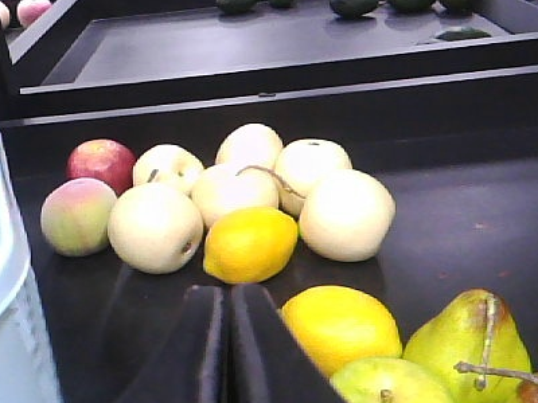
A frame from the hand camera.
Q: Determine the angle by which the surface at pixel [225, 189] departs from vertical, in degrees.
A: 66°.
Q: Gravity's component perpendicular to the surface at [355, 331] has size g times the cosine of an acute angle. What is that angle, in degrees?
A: 23°.
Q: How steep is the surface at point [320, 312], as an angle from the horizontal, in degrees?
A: 16°.
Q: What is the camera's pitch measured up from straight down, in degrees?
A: 60°.
